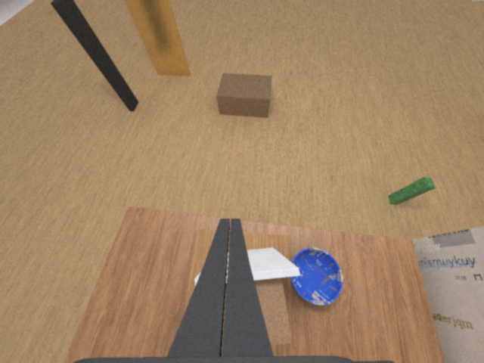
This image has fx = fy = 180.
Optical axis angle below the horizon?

64 deg

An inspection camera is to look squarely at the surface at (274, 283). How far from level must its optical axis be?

90 deg

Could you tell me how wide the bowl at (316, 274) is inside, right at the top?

125 mm

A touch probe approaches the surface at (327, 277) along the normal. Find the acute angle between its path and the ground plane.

54 deg

